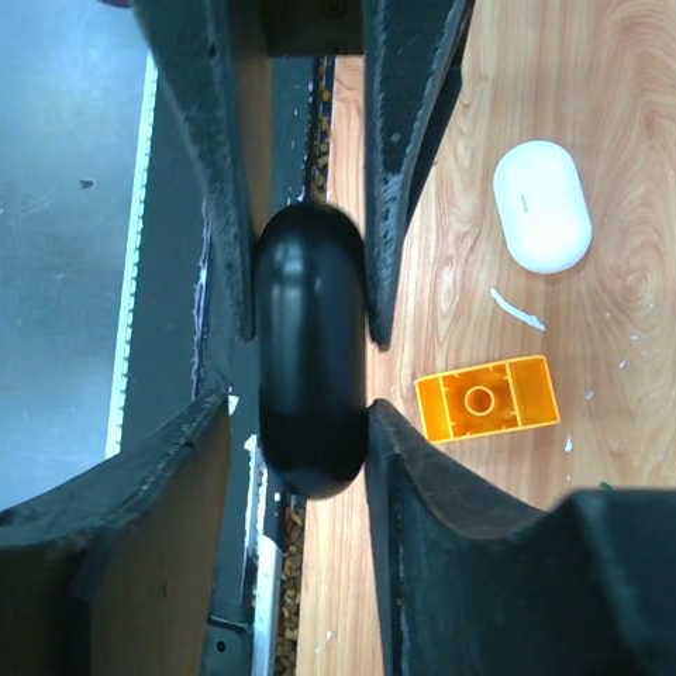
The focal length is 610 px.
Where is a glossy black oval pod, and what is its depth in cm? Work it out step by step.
Location: (310, 288)
Edges: (306, 203), (316, 496)
Size in the image = sqrt((316 - 306)^2 + (496 - 203)^2) = 293 px
Physical size: about 6.2 cm
Distance from the camera = focal length * physical size / size in the image = 610 * 6.2 / 293 = 12.9 cm
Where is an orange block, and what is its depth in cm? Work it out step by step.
Location: (485, 400)
Edges: (420, 412), (553, 388)
Size in the image = sqrt((553 - 420)^2 + (412 - 388)^2) = 135 px
Physical size: about 6.2 cm
Distance from the camera = focal length * physical size / size in the image = 610 * 6.2 / 135 = 28.0 cm
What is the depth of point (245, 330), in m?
0.135
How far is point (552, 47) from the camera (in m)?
0.319
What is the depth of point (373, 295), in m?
0.128
